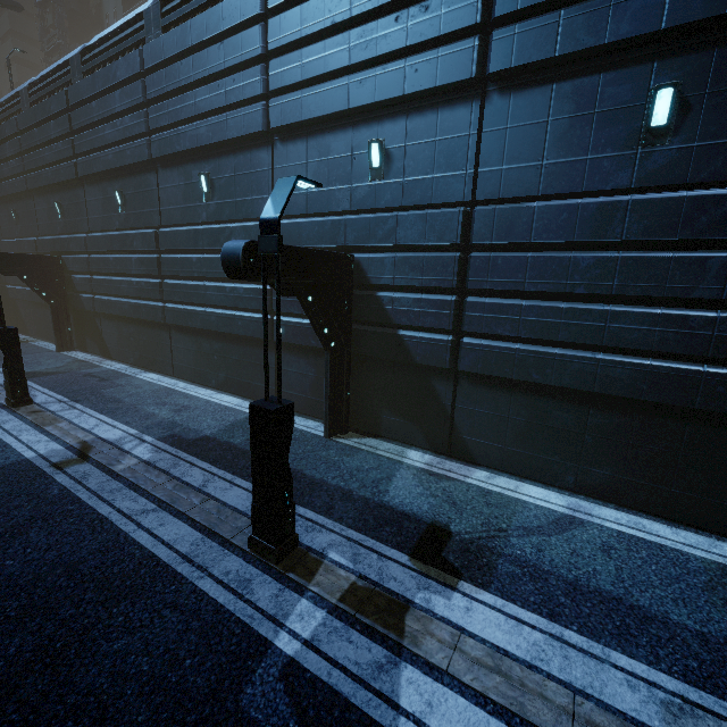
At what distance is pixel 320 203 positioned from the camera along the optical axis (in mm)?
9969

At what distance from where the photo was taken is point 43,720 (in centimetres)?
355

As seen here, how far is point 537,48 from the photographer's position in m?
6.65

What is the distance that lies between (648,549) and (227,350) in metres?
12.5

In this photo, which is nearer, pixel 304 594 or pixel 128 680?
pixel 128 680

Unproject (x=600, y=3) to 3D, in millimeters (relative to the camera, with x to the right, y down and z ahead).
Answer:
(3970, -6027, 6094)

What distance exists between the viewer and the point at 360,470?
8.42 meters

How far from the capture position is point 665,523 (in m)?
6.95

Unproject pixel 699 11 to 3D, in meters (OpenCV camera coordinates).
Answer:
(5.09, -5.33, 5.52)

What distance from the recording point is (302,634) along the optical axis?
14.8 ft

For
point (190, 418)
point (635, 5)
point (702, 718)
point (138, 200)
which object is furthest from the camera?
point (138, 200)

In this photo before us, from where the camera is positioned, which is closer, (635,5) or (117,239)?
(635,5)

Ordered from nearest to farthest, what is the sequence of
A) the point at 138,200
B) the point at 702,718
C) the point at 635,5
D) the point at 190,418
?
the point at 702,718, the point at 635,5, the point at 190,418, the point at 138,200

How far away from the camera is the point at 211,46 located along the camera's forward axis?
10906 millimetres

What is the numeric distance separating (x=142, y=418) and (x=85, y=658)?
7850 millimetres

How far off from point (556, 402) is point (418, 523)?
12.6ft

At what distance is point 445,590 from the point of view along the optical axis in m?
5.24

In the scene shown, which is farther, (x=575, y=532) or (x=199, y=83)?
(x=199, y=83)

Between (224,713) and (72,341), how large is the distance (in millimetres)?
21750

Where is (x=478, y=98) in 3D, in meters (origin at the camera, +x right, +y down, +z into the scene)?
(2.37, -5.46, 7.48)

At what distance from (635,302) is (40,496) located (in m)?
11.8

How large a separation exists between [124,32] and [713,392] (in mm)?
21122

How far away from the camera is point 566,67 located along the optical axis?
6645 millimetres
